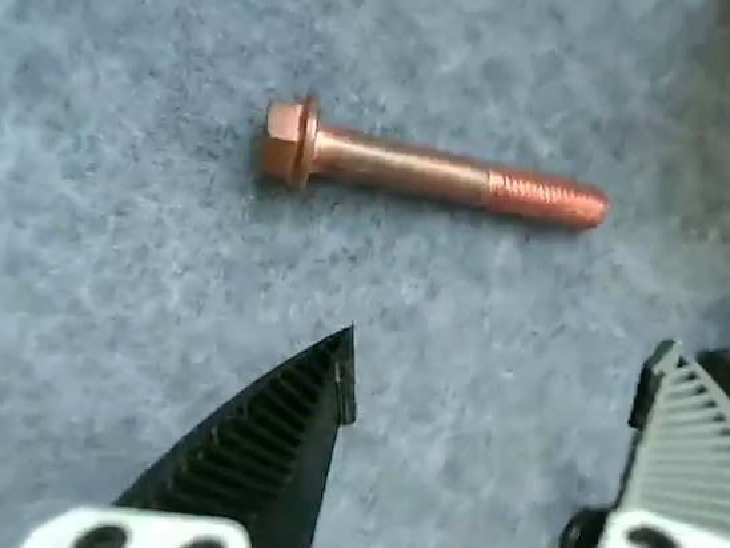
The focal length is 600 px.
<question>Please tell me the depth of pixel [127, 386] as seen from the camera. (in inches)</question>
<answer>Measured from the camera, pixel [127, 386] is 5in away.</answer>
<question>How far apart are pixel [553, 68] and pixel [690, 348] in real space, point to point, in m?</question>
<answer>The distance of pixel [553, 68] from pixel [690, 348] is about 0.07m.</answer>
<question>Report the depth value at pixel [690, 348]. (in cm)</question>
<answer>The camera is separated from pixel [690, 348] by 14cm.</answer>
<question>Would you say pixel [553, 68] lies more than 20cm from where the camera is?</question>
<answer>No.</answer>
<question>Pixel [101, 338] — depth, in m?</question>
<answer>Pixel [101, 338] lies at roughly 0.12m from the camera.</answer>
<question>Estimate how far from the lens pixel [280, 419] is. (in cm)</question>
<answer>Pixel [280, 419] appears at a camera distance of 10cm.</answer>
